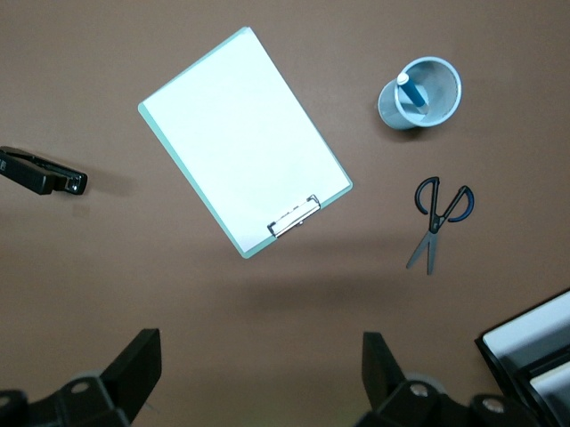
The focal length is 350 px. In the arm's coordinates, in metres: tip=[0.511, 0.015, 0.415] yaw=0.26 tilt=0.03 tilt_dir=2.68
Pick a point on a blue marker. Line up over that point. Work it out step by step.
Blue marker: pixel (404, 82)
Spot straight below the gripper: (284, 227)
Offset right in the image: about 0.159 m
Offset up in the image: about 0.202 m
Image right, in the arm's axes = (cos(yaw), sin(yaw)) = (cos(0.26), sin(0.26)) = (0.966, 0.257)
Image up, in the arm's axes = (-sin(yaw), cos(yaw)) = (-0.257, 0.966)
Move = offset right * image right + offset up * image up = 0.159 * (0.966, 0.257) + 0.202 * (-0.257, 0.966) = (0.102, 0.236) m
Target = tip + move = (0.511, 0.015) + (0.102, 0.236) = (0.613, 0.251) m
Distance to move = sqrt(0.102^2 + 0.236^2) = 0.257 m
Lined up before moving (within 0.02 m)? 0.257 >= 0.02, so no
